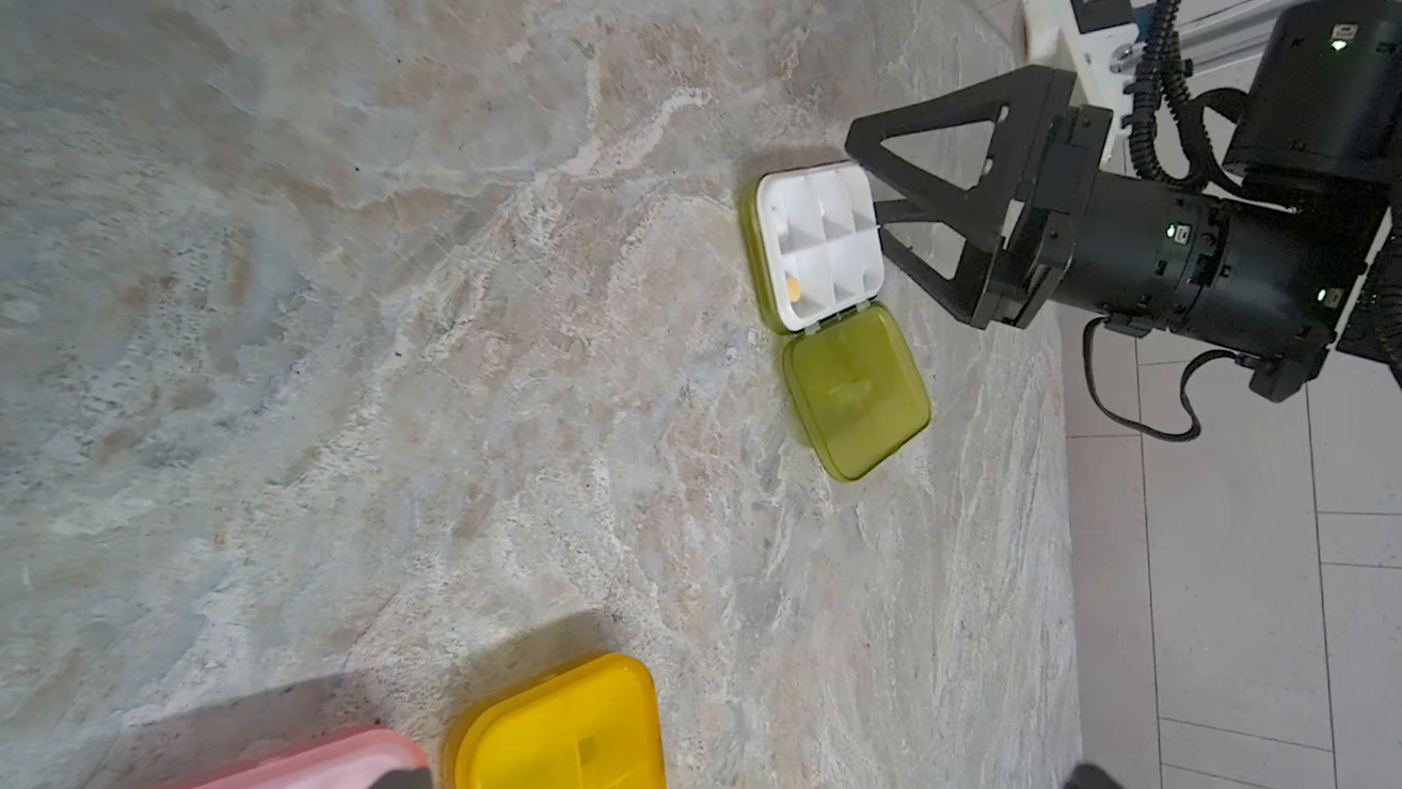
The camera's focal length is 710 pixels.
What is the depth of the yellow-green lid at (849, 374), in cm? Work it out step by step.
Real size ≈ 7.4 cm
Opposite edges: (827, 323), (886, 456)
Apparent size = sqrt((886 - 827)^2 + (456 - 323)^2) = 145 px
Depth = focal length * real size / apparent size = 710 * 7.4 / 145 = 36.2 cm
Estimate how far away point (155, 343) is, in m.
0.17
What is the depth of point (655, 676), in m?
0.27
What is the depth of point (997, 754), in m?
0.48
